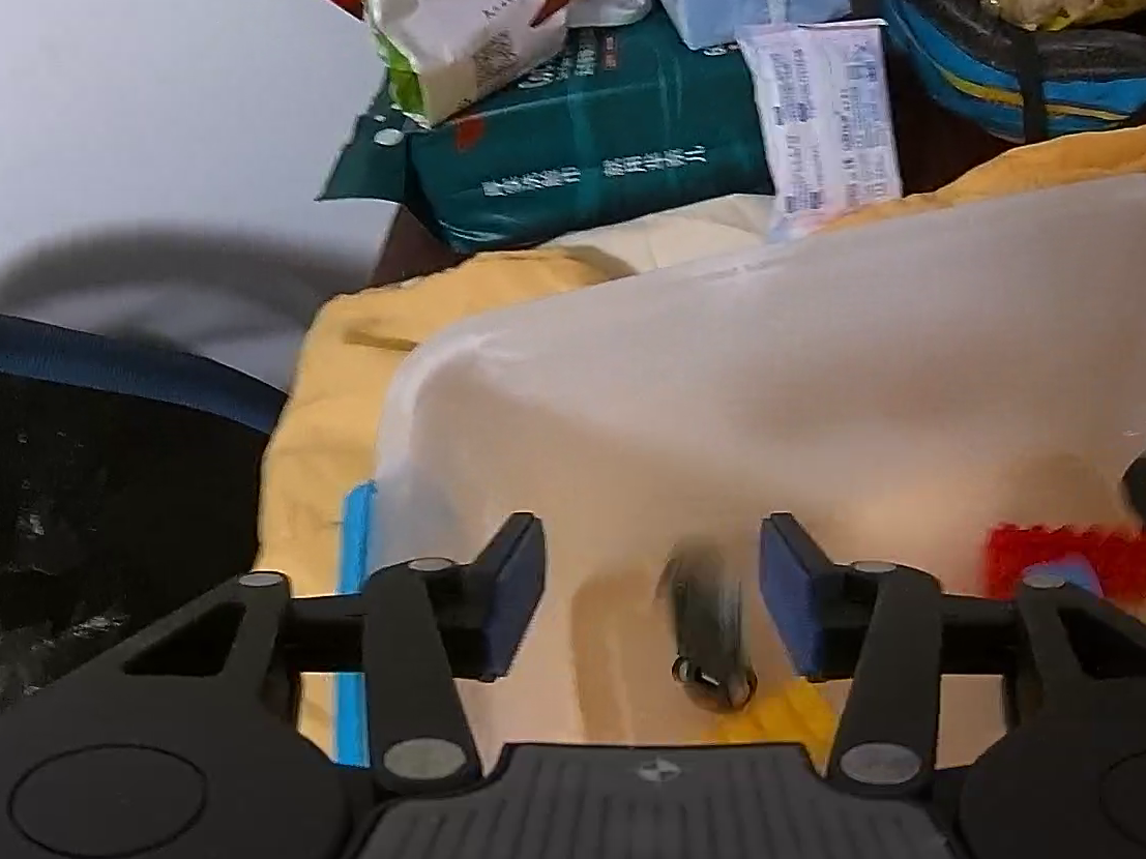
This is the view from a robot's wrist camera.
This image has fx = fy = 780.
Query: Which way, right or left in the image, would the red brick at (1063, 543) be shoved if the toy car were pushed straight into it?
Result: right
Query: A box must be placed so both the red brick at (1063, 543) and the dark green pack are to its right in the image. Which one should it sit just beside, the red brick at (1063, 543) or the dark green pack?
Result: the dark green pack
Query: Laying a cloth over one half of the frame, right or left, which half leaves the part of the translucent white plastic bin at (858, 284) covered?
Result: right
